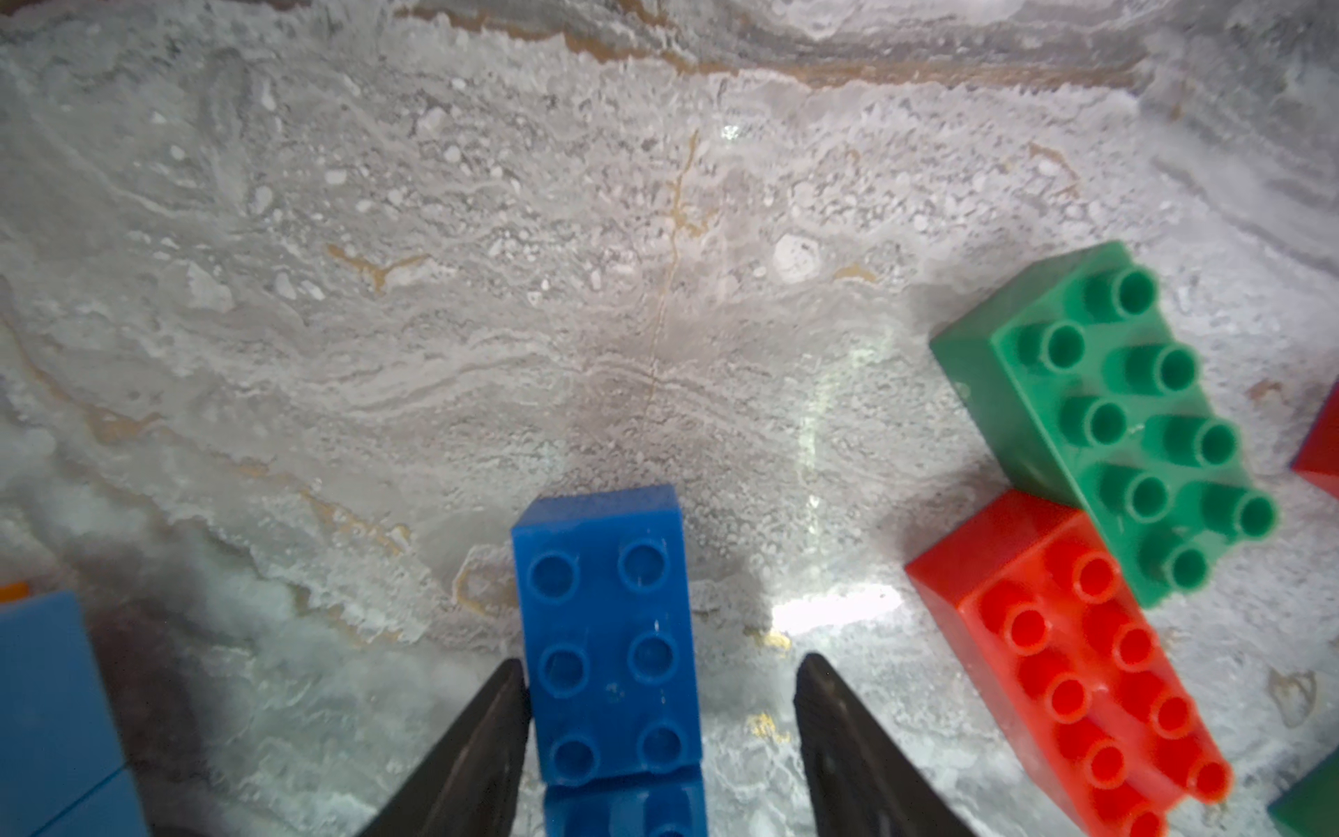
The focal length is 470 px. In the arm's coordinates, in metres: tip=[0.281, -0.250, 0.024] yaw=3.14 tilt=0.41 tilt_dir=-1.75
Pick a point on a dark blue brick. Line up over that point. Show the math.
Dark blue brick: pixel (607, 637)
Spot straight below the gripper: (665, 677)
Error right in the picture: about -0.011 m
Error up in the picture: about 0.012 m
Picture right, in the arm's axes = (cos(yaw), sin(yaw)) = (cos(3.14), sin(3.14)) = (-1.000, 0.002)
Picture up, in the arm's axes = (-sin(yaw), cos(yaw)) = (-0.002, -1.000)
Move = error right * picture right + error up * picture up = -0.011 * (-1.000, 0.002) + 0.012 * (-0.002, -1.000) = (0.011, -0.012) m
Goal = tip + move = (0.281, -0.250) + (0.011, -0.012) = (0.292, -0.262) m
Length of the move = sqrt(0.011^2 + (-0.012)^2) = 0.016 m
Lined up before the move (within 0.02 m)? 0.016 < 0.02, so yes
